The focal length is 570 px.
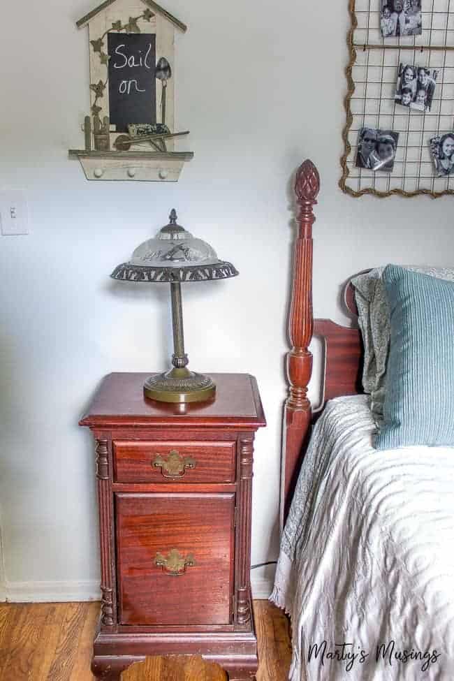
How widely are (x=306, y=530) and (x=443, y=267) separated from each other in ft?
2.68

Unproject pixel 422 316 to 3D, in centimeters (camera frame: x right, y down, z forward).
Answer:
(42, -5, 122)

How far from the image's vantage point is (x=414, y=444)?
117 cm

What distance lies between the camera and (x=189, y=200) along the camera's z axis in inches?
60.8

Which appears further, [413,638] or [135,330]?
[135,330]

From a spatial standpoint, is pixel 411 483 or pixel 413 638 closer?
pixel 413 638

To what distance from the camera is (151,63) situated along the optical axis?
1.47 meters

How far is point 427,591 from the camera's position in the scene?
80 centimetres

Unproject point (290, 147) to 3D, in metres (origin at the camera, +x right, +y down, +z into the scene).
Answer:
(0.17, -0.52, 1.53)

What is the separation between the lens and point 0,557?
171cm

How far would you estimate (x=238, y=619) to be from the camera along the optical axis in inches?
53.2

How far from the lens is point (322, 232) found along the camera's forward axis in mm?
1576

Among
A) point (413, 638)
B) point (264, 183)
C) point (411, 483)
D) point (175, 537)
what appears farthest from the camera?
point (264, 183)

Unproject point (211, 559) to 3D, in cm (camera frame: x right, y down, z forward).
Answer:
(-4, 51, 132)

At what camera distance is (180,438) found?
126 centimetres

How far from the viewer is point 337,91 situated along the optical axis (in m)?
1.50

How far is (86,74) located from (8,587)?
149 centimetres

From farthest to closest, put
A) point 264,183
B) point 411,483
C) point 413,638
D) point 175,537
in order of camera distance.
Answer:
1. point 264,183
2. point 175,537
3. point 411,483
4. point 413,638

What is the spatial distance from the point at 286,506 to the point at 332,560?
16.9 inches

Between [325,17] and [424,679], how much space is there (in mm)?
1475

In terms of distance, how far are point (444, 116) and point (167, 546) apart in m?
1.31

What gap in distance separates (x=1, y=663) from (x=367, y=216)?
1533 mm

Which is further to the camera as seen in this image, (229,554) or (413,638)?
(229,554)
